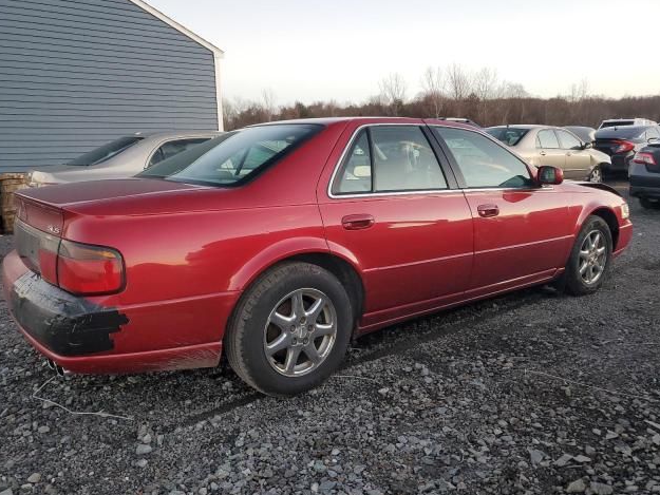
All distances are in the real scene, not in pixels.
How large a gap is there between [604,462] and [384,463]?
2.98 ft

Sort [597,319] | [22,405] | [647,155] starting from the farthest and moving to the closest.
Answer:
[647,155] > [597,319] > [22,405]

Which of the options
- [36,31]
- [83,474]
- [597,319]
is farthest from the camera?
[36,31]

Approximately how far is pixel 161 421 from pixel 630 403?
2.34 m

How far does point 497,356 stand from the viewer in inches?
127

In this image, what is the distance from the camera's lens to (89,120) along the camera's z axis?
11593 millimetres

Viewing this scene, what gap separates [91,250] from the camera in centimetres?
217

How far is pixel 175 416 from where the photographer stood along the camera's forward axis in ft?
8.44

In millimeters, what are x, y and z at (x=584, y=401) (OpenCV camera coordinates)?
(1294, 784, 2648)

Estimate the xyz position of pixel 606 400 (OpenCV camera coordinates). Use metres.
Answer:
(1.41, 0.78, 2.66)

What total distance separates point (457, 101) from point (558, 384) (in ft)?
107

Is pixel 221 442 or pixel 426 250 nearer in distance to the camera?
pixel 221 442

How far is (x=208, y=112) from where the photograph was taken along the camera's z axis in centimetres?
1342

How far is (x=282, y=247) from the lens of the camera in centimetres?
259

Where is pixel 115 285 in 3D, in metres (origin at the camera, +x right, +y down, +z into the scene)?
(-0.91, 0.16, 2.20)

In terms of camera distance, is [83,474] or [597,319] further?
[597,319]

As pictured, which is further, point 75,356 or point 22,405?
point 22,405

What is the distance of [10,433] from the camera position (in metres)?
2.42

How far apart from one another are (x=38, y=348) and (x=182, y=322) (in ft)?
2.18

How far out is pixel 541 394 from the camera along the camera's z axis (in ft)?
8.97

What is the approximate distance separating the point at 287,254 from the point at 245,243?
237 mm

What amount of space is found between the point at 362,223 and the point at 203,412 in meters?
1.29

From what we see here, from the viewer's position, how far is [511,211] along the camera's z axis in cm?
368
